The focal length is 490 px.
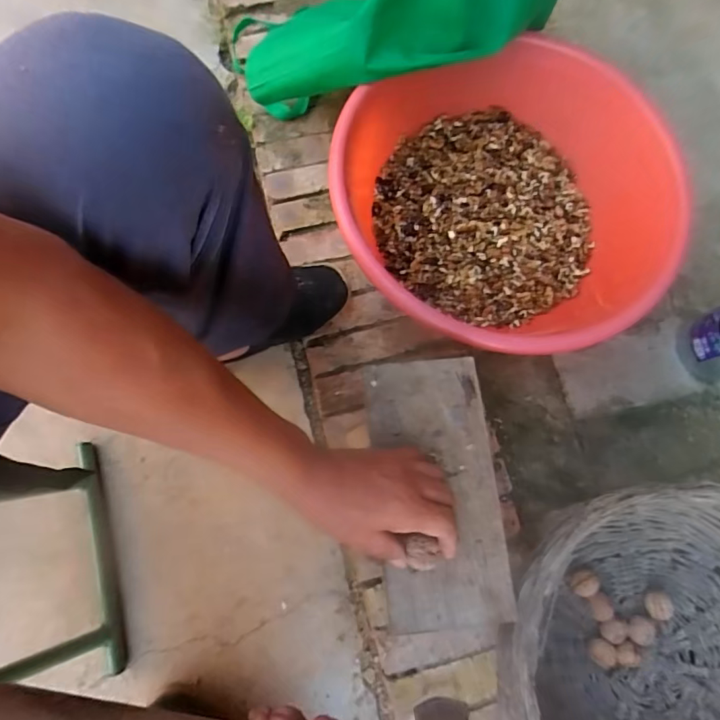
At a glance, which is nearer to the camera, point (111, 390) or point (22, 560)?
point (111, 390)

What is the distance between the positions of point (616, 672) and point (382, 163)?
2.490 ft

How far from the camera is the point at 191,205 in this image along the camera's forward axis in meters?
0.307

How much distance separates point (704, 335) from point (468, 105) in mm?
471

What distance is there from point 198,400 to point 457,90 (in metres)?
0.602

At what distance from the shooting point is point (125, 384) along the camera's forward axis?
0.286m

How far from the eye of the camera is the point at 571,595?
2.016ft

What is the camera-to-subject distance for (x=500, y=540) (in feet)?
1.559

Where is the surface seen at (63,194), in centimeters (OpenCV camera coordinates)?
(-15.9, -8.9, 26.3)

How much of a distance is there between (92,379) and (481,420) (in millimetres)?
364

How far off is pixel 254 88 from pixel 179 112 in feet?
1.592

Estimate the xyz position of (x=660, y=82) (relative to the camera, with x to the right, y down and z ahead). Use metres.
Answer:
(0.547, -0.505, 0.892)

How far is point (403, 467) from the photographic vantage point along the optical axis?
0.423 m

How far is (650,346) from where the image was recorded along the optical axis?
29.18 inches

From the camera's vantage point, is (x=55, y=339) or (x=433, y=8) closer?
(x=55, y=339)

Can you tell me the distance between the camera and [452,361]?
20.19 inches

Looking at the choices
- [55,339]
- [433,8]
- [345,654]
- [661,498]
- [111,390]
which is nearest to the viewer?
[55,339]

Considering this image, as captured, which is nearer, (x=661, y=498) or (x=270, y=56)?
(x=661, y=498)

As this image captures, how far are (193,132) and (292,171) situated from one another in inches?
20.96

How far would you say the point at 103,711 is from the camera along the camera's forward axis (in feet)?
0.976

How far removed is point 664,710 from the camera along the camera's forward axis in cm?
59.9

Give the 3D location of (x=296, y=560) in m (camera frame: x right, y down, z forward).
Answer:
(-0.088, 0.278, 0.682)

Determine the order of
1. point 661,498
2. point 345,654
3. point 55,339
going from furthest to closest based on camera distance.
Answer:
1. point 345,654
2. point 661,498
3. point 55,339
